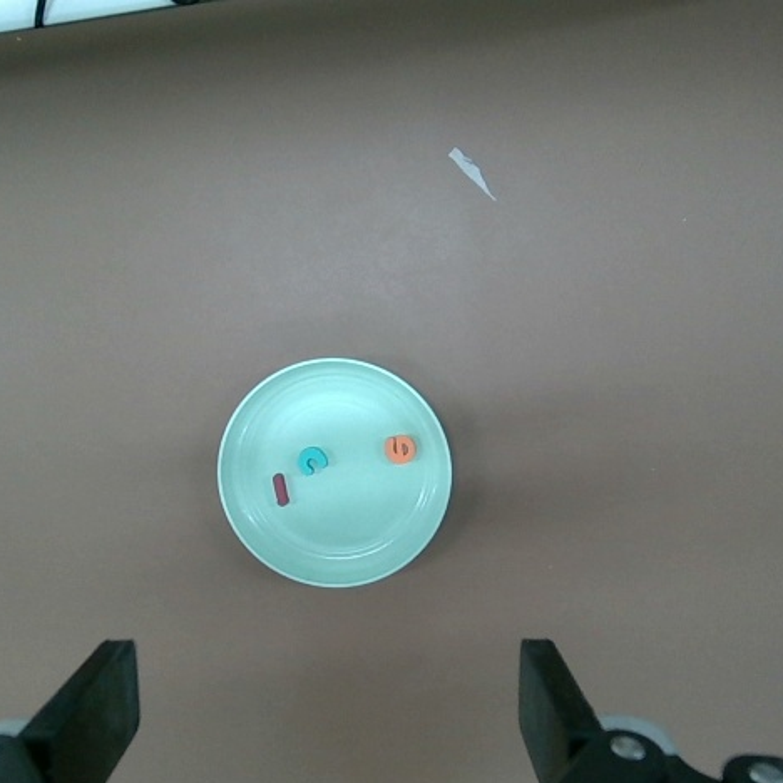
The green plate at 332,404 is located 40.4 centimeters from the end effector's fingertips.
